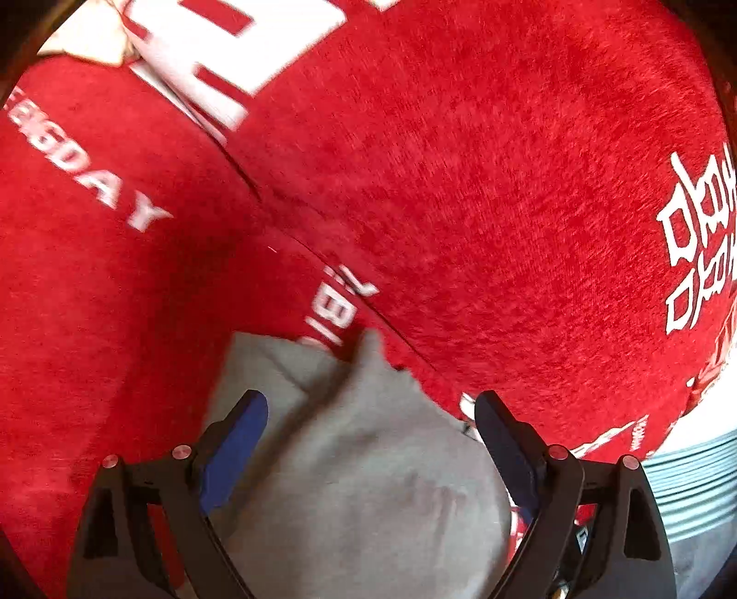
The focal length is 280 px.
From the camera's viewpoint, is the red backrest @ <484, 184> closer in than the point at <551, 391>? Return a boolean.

true

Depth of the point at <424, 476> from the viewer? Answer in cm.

22.8 cm

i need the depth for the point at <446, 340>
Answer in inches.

9.8 in

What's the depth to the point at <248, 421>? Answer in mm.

93 mm

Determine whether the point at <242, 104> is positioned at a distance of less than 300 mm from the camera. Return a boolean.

true

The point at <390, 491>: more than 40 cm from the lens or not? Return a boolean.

false

